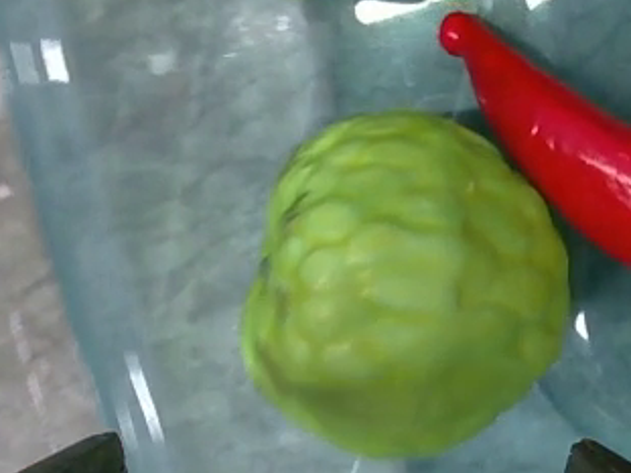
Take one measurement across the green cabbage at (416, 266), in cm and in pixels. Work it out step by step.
True size ≈ 7.2 cm
Endpoints: (372, 457), (451, 121)
Size in the image = √((451 − 372)² + (457 − 121)²) = 345 px
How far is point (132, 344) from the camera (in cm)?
26.7
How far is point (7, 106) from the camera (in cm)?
25.1
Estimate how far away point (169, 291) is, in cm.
25.4
